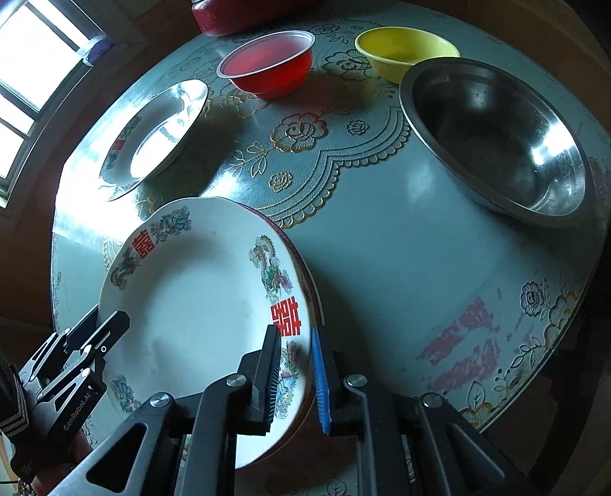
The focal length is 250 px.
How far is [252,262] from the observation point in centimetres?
15.5

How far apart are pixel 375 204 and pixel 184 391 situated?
21.3 cm

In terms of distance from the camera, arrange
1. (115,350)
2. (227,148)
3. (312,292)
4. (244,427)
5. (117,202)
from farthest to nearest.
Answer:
(117,202), (227,148), (115,350), (312,292), (244,427)

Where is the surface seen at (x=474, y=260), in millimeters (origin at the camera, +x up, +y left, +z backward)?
(-7, -123, -152)

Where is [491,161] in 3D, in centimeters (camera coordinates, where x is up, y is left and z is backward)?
(7.9, -16.5, -16.7)

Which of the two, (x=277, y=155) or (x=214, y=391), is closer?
(x=214, y=391)

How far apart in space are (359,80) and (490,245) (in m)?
0.223

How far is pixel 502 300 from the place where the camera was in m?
0.137

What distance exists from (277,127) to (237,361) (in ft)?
0.725

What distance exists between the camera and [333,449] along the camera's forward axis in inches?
5.23

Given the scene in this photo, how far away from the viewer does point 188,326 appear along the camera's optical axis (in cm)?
17.7

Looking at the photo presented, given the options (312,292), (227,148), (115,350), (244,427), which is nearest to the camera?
(244,427)

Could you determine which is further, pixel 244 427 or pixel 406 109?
pixel 406 109

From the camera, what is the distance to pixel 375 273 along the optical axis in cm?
16.8

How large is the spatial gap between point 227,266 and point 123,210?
22.6cm

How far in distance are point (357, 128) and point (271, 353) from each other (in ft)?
0.676

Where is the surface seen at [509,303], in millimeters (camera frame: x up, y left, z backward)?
(-37, -150, -135)

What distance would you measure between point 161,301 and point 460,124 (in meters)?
0.313

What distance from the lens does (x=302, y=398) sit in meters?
0.109

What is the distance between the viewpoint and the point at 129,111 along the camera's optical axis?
1.329ft

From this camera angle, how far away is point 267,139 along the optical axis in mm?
236

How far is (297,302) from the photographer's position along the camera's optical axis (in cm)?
12.9

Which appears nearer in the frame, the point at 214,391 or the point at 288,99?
the point at 214,391
